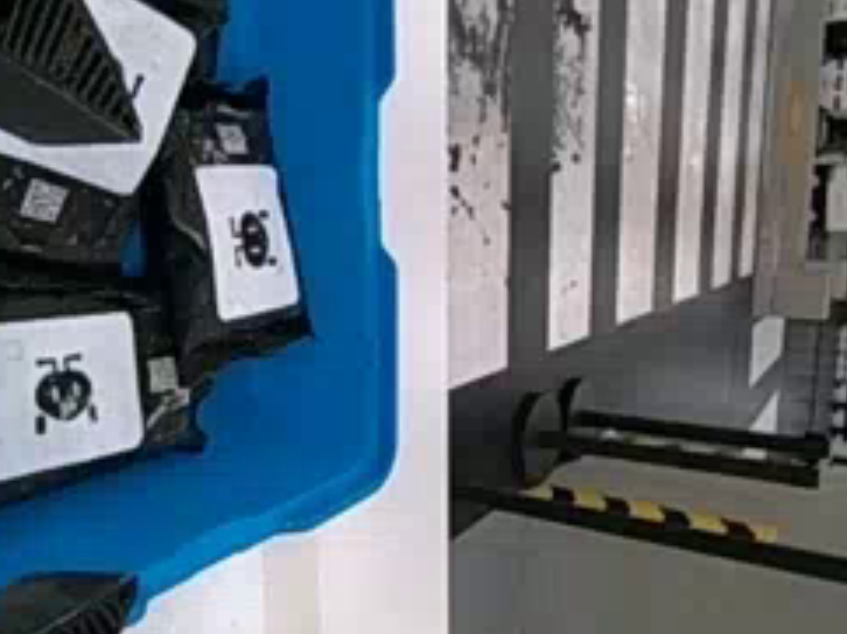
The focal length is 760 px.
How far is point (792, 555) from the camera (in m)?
1.49
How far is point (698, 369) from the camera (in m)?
4.69
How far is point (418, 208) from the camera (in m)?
0.53
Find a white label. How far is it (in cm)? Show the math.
Pixel: (54, 369)
Opposite edges: (50, 319), (63, 465)
Apparent span = √((63 − 50)² + (465 − 319)²) = 147 px
Real span ≈ 5.5 cm
Distance from the camera = focal length × real span ÷ apparent span = 760 × 5.5 ÷ 147 = 28.4 cm
